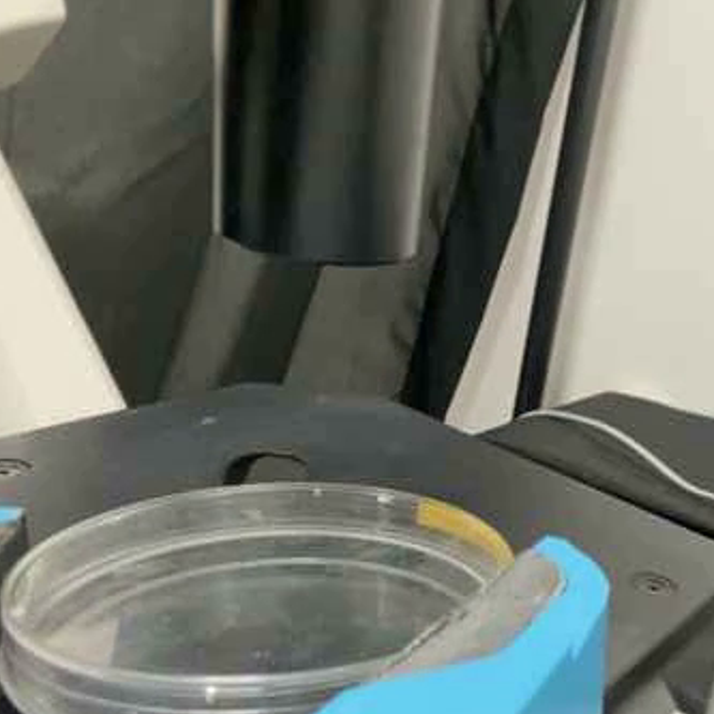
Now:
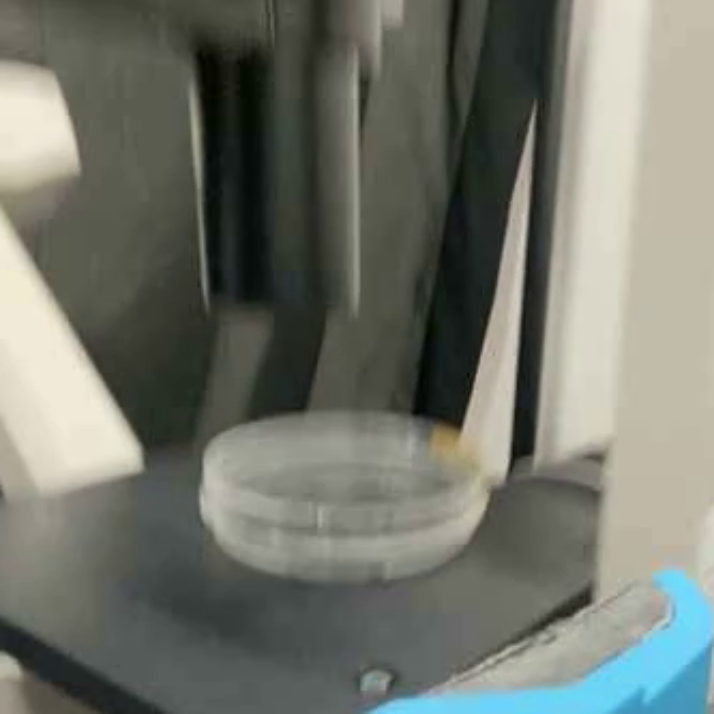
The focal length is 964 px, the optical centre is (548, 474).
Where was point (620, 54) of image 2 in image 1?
out of view
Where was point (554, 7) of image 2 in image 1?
out of view
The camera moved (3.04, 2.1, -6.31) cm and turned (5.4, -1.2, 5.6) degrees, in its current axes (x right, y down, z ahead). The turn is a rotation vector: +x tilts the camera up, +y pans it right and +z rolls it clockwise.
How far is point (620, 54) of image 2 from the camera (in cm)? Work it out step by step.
Match in image 1: out of view, so can't triangulate
Depth by eye: about 98.3 cm
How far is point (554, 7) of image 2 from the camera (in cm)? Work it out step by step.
Match in image 1: out of view, so can't triangulate
Depth by eye: about 99.3 cm
